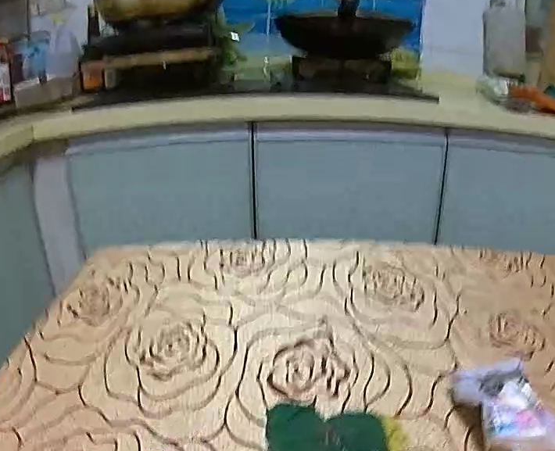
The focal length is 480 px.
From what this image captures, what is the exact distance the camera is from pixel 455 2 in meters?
1.273

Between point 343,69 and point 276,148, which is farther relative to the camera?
point 343,69

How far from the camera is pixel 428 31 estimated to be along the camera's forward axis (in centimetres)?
131.3

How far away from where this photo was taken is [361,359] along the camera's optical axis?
0.319 meters

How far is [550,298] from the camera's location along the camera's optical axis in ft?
1.299

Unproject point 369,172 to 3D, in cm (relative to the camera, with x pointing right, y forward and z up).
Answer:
(17.0, 90.0, 10.3)

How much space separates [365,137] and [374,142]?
0.81 inches

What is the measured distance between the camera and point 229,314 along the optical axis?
14.97 inches

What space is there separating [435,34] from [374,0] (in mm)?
203

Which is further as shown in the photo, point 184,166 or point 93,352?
point 184,166

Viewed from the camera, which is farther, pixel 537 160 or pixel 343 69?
pixel 343 69

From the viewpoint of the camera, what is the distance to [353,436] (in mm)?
215

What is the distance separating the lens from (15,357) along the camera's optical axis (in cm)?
33.4

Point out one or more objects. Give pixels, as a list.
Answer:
- clear plastic wrapper (508, 406)

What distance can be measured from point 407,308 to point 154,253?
10.43 inches

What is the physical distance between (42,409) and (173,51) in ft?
2.576

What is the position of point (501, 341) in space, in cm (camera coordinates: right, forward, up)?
(17.1, 33.3, -8.3)

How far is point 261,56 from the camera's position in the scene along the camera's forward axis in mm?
1353
